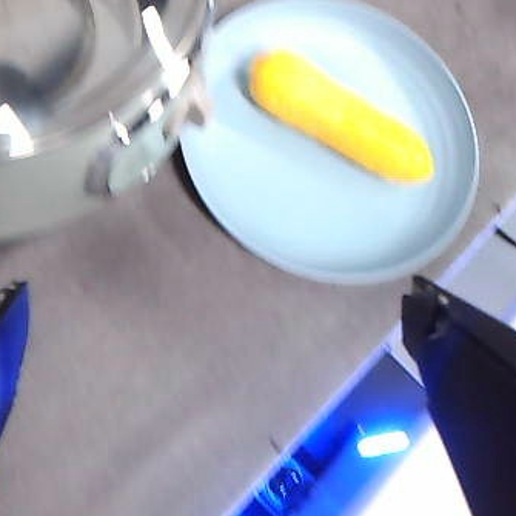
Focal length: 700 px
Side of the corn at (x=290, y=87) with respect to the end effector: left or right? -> right
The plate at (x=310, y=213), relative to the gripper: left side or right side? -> right
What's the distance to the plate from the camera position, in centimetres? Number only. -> 43.2
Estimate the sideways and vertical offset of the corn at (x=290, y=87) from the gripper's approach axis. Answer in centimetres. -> right by 4.4, down by 3.4
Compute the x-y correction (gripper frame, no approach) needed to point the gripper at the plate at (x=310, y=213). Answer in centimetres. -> right by 5.7, down by 11.0
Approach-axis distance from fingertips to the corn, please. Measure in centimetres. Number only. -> 29.9
